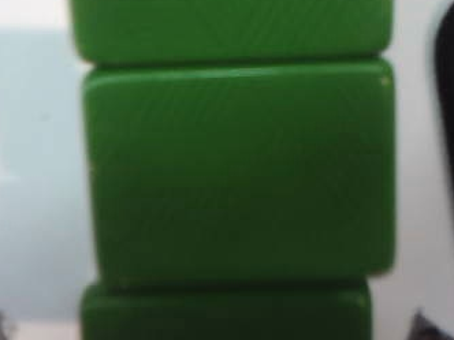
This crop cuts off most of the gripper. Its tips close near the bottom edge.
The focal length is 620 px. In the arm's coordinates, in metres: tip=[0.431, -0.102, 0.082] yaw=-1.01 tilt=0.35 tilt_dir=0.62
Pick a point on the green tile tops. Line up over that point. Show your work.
Green tile tops: pixel (230, 172)
Spot straight below the gripper: (201, 338)
Offset right in the image ≈ 0.005 m
Offset up in the image ≈ 0.028 m
Image right, in the arm's axes = (cos(yaw), sin(yaw)) = (cos(-1.01), sin(-1.01)) = (0.532, -0.847)
Image up, in the arm's axes = (-sin(yaw), cos(yaw)) = (0.847, 0.532)
Move = offset right · image right + offset up · image up = 0.005 · (0.532, -0.847) + 0.028 · (0.847, 0.532) = (0.026, 0.011) m
Target = tip + move = (0.431, -0.102) + (0.026, 0.011) = (0.457, -0.091) m
Distance to move = √(0.026² + 0.011²) = 0.028 m
Already lined up (within 0.02 m)? 0.028 ≥ 0.02, so no
